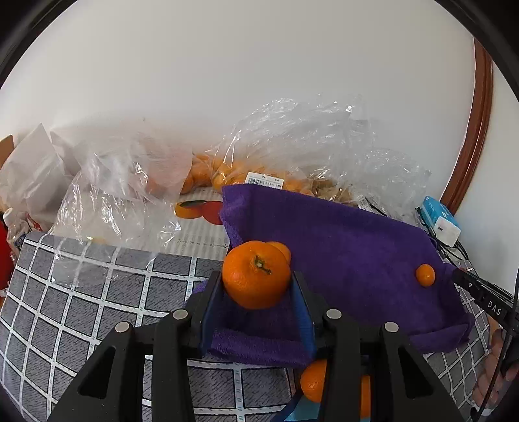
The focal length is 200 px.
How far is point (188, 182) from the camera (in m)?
0.288
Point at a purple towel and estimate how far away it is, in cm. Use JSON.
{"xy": [359, 258], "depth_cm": 23.5}
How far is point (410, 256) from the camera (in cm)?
25.5
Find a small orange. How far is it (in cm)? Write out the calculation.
Location: (255, 270)
Opposite edges: (242, 243), (270, 306)
Size in pixels = √((270 - 242)² + (306 - 243)²) = 69 px
Real size ≈ 3.9 cm
Distance from the camera = focal length · real size / size in pixels = 200 · 3.9 / 69 = 11.3 cm
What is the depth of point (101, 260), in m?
0.156
